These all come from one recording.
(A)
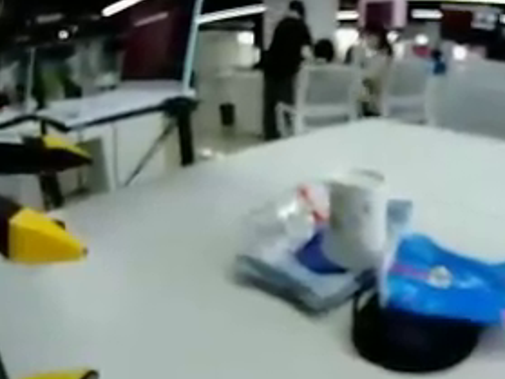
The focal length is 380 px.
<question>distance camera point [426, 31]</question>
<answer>Point [426, 31] sits about 4.92 m away.</answer>
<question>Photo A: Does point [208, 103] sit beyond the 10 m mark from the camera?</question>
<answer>Nope.</answer>
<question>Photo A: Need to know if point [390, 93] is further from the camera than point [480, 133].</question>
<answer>Yep.</answer>
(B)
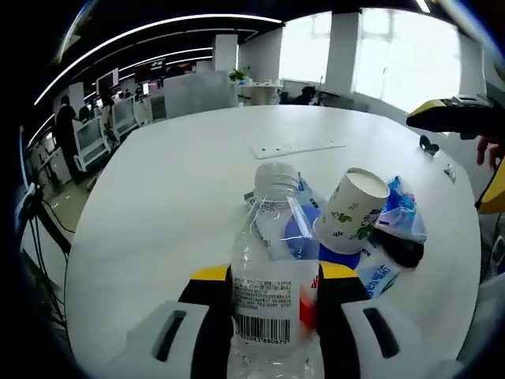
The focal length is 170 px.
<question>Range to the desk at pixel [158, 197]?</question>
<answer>0.24 m from the camera.</answer>
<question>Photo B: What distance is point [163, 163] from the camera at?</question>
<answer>Somewhere near 0.33 m.</answer>
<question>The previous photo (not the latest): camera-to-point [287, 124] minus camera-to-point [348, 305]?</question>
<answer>2.64 m.</answer>
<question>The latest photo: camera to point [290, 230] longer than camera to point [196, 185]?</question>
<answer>Nope.</answer>
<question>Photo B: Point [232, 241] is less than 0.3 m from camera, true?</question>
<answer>Yep.</answer>
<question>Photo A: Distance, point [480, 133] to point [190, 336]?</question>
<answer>About 1.24 m apart.</answer>
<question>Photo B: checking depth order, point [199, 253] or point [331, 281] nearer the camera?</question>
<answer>Point [331, 281] is closer to the camera.</answer>
